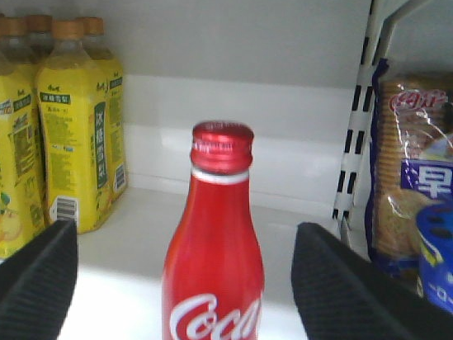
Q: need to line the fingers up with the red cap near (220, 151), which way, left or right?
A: right
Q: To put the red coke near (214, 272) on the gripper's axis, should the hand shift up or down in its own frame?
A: down
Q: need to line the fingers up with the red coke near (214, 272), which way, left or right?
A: right
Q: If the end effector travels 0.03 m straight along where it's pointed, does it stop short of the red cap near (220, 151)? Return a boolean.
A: true
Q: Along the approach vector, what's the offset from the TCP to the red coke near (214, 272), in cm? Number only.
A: 4.8
